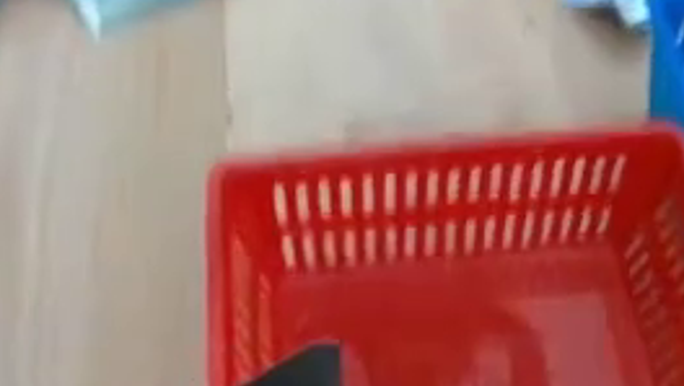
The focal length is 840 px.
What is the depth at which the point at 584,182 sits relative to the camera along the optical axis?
10.82 inches

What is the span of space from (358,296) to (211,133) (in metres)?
0.10

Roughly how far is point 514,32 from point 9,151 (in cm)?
21.1

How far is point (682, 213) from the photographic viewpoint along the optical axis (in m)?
0.26

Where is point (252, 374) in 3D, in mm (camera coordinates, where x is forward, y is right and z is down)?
(248, -25, 53)

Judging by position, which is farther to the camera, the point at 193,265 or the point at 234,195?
the point at 193,265

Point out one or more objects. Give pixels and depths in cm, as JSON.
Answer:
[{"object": "red tray", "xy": [470, 343], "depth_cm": 28.2}]

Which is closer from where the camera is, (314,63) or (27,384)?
(27,384)

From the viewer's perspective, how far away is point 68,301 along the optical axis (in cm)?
30.1

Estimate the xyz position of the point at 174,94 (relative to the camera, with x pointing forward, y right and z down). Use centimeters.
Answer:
(35.3, -6.6, -3.9)

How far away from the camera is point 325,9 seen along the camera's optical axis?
378 millimetres

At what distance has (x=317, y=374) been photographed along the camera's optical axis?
0.09m

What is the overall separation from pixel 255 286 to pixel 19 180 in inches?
4.56

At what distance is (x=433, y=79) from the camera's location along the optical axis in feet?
1.16

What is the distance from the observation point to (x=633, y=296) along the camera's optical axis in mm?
285

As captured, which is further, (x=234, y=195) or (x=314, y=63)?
(x=314, y=63)

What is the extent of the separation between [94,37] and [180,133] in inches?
2.60

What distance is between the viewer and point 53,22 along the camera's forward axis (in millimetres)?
378
